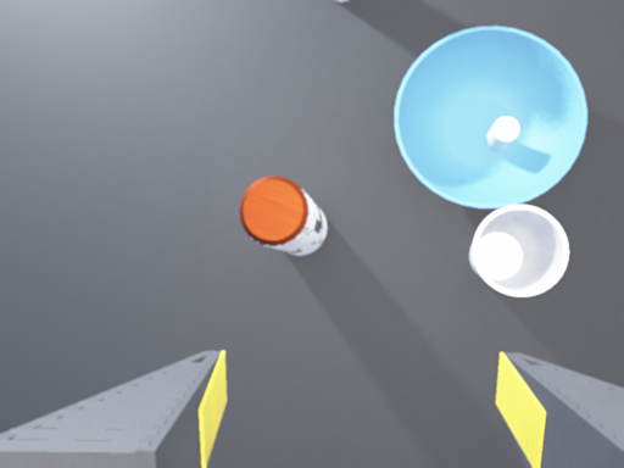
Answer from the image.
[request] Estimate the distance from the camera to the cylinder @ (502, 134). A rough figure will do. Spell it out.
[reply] four hundred eighty-five millimetres
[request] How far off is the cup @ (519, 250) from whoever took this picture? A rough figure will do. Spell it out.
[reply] five hundred thirteen millimetres
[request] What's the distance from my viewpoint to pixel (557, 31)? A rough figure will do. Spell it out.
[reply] five hundred thirty millimetres
